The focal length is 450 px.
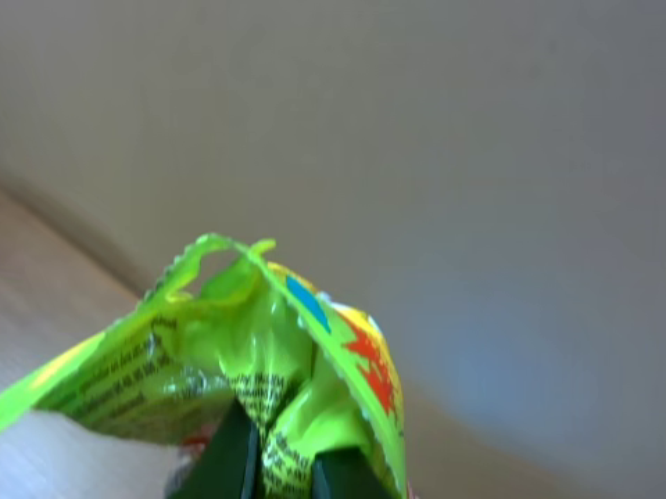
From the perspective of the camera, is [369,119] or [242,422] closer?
[242,422]

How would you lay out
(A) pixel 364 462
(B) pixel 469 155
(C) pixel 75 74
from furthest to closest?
(C) pixel 75 74 → (B) pixel 469 155 → (A) pixel 364 462

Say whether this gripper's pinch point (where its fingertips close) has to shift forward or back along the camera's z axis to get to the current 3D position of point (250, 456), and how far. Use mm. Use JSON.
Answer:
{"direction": "back", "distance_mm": 27}

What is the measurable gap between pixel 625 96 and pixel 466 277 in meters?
0.11

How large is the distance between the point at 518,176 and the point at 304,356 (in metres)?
0.19

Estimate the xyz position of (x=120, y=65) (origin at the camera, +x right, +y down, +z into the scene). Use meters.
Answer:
(-0.171, -0.148, 0.343)

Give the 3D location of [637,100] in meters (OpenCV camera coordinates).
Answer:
(0.122, -0.060, 0.193)

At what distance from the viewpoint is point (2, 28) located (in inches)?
15.95

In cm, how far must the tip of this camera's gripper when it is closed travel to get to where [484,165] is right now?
18.0

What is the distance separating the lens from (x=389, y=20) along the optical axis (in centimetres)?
22.6

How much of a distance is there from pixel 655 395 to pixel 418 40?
0.21 m

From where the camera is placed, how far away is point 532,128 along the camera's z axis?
0.22 metres

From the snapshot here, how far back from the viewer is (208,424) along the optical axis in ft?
0.30

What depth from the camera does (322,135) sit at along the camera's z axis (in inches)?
10.84

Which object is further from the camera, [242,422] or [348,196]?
[348,196]

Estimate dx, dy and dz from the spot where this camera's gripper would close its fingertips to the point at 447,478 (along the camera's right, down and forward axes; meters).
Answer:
(0.095, 0.137, 0.251)

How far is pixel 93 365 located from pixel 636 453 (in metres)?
0.29

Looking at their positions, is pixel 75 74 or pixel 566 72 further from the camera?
pixel 75 74

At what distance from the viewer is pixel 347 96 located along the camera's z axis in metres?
0.26

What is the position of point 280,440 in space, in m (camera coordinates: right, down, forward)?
(-0.008, 0.029, 0.068)

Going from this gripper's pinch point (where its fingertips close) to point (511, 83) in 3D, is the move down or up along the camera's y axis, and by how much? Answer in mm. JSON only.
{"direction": "up", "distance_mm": 110}

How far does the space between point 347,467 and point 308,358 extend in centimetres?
1.9

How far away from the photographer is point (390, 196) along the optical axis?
0.27 m

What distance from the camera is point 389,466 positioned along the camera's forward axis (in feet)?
0.22

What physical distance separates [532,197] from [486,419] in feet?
0.51

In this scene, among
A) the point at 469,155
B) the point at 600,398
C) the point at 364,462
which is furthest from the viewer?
the point at 600,398

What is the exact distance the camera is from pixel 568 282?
23.8cm
